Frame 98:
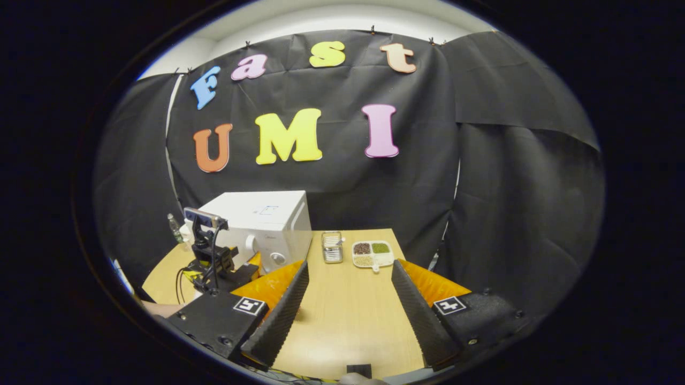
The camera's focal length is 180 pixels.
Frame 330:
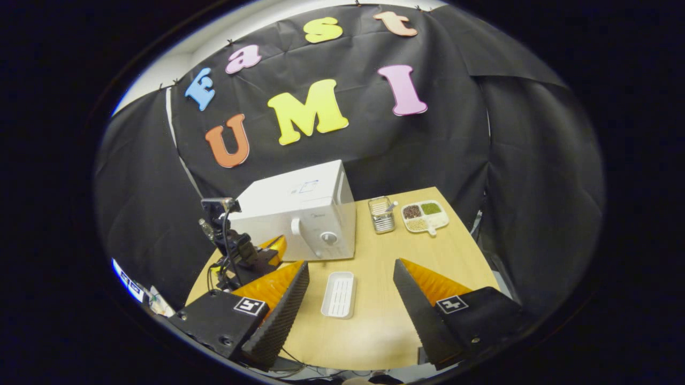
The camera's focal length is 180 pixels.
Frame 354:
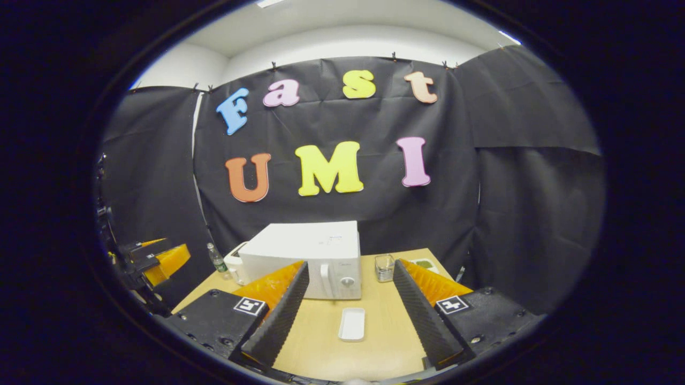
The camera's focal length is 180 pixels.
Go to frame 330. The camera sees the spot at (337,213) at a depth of 427 millimeters.
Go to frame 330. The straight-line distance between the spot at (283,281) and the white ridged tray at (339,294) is 362 millimeters.
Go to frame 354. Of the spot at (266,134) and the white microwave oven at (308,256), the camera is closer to the white microwave oven at (308,256).
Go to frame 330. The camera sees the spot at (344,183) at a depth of 586 millimeters.
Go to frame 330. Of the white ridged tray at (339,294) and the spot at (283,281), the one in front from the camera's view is the spot at (283,281).
